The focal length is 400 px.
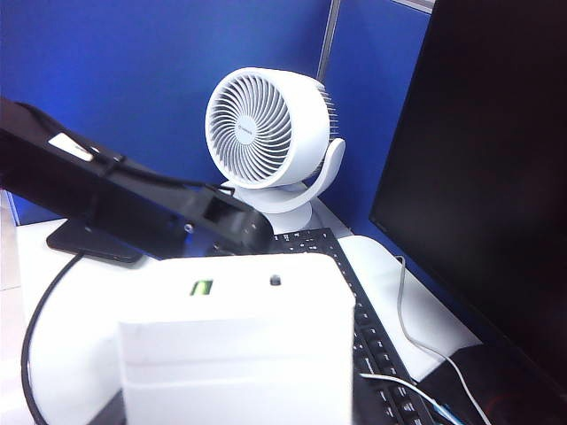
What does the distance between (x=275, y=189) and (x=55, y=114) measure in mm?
393

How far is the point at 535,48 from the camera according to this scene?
0.346 meters

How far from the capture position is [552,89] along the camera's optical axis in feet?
1.120

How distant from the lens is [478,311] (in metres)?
0.462

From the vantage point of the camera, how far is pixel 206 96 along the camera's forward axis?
0.765m

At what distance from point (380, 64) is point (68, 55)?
1.651ft

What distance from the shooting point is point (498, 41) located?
1.219ft

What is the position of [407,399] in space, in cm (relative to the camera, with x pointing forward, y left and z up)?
(47.5, -13.9, -22.1)

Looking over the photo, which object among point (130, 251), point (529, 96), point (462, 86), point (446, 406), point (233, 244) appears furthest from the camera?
point (130, 251)

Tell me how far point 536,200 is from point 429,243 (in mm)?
147

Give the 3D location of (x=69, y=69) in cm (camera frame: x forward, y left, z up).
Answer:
(62.6, 33.9, 21.9)

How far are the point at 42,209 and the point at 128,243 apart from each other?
1.842 feet

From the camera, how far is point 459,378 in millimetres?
539

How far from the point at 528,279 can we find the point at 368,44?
500 millimetres

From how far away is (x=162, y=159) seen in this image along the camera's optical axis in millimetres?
794

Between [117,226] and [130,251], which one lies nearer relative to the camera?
[117,226]

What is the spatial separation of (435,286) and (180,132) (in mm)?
542

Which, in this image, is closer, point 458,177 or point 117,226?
point 117,226

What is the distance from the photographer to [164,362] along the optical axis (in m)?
0.074

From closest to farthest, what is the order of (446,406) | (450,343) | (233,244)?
(233,244) → (446,406) → (450,343)

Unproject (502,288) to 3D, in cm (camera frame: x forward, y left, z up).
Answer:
(42.8, -22.6, -8.1)

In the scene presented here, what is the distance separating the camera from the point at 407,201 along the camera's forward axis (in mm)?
516

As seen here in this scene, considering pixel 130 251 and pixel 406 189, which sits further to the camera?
pixel 130 251
